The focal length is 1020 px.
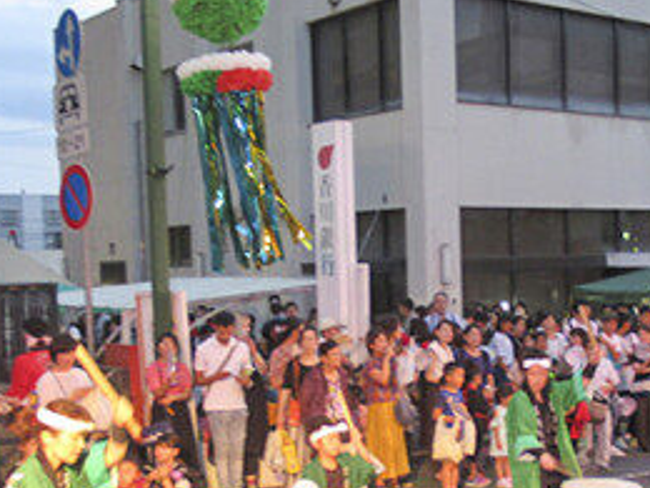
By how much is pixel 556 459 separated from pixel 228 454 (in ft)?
12.6

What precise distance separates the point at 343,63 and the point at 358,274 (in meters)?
9.14

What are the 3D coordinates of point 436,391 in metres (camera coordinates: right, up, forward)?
(1.36, -1.81, 12.45)

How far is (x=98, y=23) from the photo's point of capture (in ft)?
99.5

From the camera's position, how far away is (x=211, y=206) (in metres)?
13.5

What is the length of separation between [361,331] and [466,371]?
2.03 m

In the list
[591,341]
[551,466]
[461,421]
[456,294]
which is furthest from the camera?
[456,294]

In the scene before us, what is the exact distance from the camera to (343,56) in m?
21.4

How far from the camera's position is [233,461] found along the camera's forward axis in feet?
35.2

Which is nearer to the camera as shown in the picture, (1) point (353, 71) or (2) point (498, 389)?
(2) point (498, 389)

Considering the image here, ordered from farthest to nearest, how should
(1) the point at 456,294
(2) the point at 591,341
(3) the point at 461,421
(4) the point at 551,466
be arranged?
1. (1) the point at 456,294
2. (2) the point at 591,341
3. (3) the point at 461,421
4. (4) the point at 551,466

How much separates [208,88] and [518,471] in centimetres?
678

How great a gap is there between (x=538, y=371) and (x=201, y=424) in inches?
188

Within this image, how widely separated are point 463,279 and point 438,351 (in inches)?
311

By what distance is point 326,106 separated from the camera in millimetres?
21913

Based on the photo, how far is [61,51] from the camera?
993 cm

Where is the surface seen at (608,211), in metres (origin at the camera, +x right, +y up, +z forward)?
(6.16, 0.73, 21.80)

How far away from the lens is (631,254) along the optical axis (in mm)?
21595

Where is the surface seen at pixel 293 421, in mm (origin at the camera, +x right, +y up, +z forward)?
(-323, -1884, 10912)

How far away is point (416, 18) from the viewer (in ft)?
62.4

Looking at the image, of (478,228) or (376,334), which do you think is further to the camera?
(478,228)

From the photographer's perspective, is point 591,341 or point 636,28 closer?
point 591,341

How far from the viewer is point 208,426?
11.1 meters
